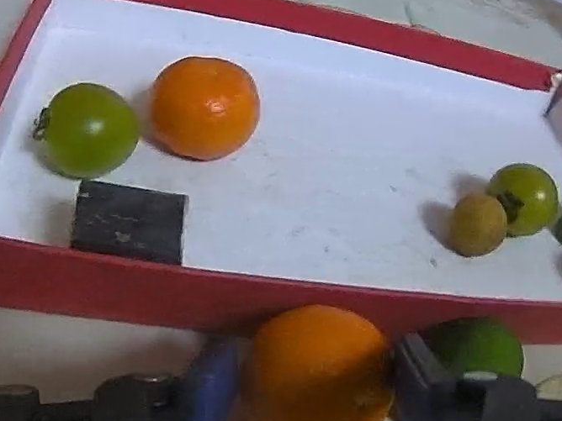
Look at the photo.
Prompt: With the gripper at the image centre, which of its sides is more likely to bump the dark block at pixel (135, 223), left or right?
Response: left

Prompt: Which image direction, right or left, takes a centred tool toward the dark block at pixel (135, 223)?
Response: left

